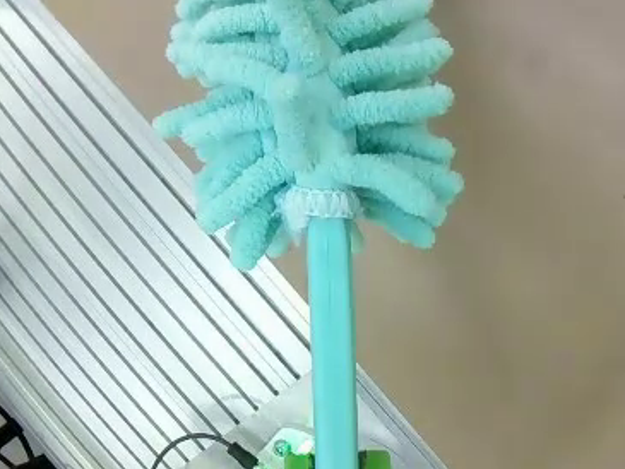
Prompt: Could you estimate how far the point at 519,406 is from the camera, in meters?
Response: 0.333 meters.

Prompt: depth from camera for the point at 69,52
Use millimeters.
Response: 541 millimeters.

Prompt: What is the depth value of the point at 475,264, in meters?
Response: 0.322 meters.

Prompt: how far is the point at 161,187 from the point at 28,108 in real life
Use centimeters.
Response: 17.6 centimeters.

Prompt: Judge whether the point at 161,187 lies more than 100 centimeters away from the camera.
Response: No.

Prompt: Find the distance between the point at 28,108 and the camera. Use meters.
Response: 0.572 meters.

